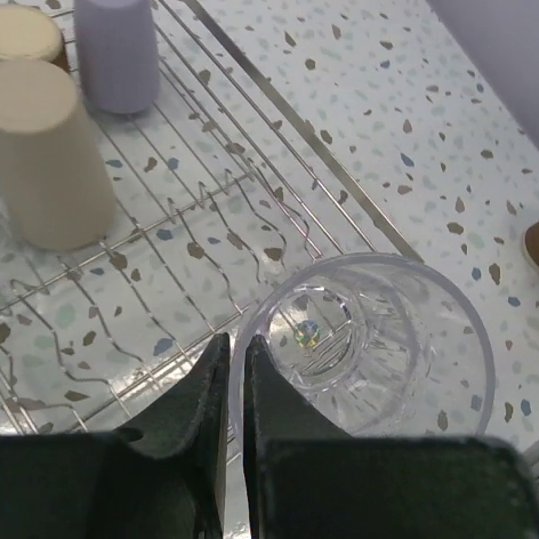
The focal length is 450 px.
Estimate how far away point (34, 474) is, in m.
0.032
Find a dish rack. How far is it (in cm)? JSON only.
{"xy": [230, 202], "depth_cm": 45.5}
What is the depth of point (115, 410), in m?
0.356
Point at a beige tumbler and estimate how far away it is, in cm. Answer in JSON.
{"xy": [55, 184], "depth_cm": 30.1}
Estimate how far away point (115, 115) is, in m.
0.463
